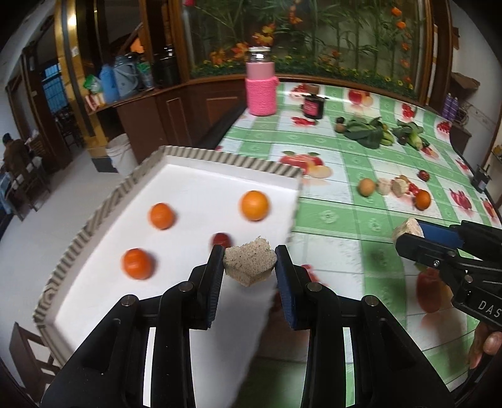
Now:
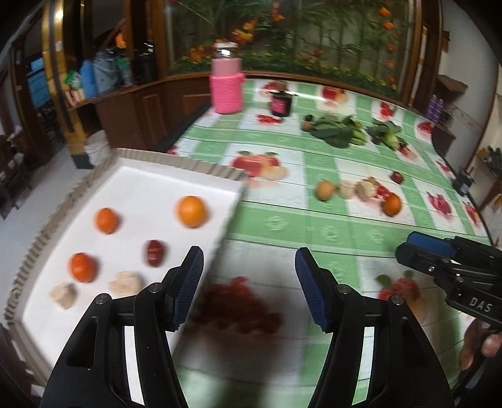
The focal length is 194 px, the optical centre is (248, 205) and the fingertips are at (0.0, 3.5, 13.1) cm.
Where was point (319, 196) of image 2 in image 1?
[362, 193]
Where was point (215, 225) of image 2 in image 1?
[279, 218]
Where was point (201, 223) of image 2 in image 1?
[264, 217]
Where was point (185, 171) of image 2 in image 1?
[239, 169]
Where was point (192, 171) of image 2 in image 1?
[246, 169]
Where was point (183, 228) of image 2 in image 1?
[247, 222]
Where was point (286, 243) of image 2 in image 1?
[340, 233]
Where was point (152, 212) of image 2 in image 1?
[209, 208]
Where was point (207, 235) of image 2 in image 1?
[273, 227]
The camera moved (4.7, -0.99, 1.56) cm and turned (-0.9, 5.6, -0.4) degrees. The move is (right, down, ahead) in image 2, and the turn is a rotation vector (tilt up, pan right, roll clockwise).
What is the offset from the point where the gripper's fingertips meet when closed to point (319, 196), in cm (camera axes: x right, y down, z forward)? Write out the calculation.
Match in image 1: (362, 193)
Lens distortion: too large to triangulate
Estimated depth ≈ 24.6 cm
Right of the camera ≈ 9.4 cm
Down from the camera ≈ -1.1 cm
From the fingertips = (right, down, depth) - fingertips = (9.4, -1.1, 24.6) - (0.0, 3.5, 13.1) = (9.4, -4.6, 11.5) cm
Would closing now pinch that exact spot? no
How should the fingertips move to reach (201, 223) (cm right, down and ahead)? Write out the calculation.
Match in image 1: (264, 217)
Lens distortion: small
Corrected for the turn = (264, 217) rotated by (0.9, -5.6, 0.4) degrees = (245, 214)
Shift in x = 245 - 201 = 44 px
Pixels from centre = 245 - 248 = -3 px
Depth = (focal length · move right - pixels from centre · move ahead) / shift = (194 · 4.7 - (-3) · 1.56) / 44 = (911.8 - (-4.68)) / 44 = 916.48 / 44 = 20.8 cm
Right of the camera ≈ -5.2 cm
Down from the camera ≈ 2.0 cm
From the fingertips = (right, down, depth) - fingertips = (-5.2, 2.0, 20.8) - (0.0, 3.5, 13.1) = (-5.2, -1.5, 7.7) cm
Would closing now pinch that exact spot? no
